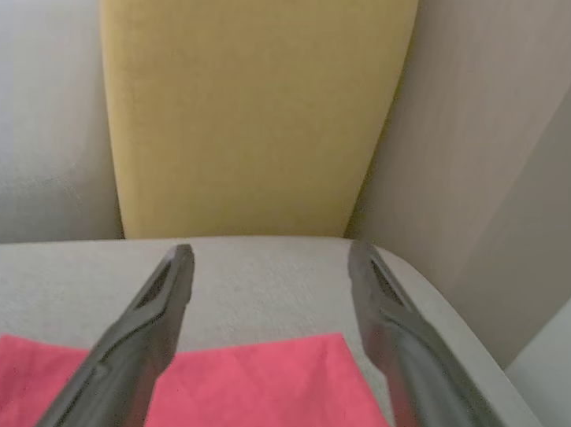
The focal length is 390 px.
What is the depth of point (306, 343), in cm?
24.2
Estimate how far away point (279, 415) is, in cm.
19.4
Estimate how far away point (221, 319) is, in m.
0.286
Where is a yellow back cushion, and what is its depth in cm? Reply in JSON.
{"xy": [257, 68], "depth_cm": 35.5}
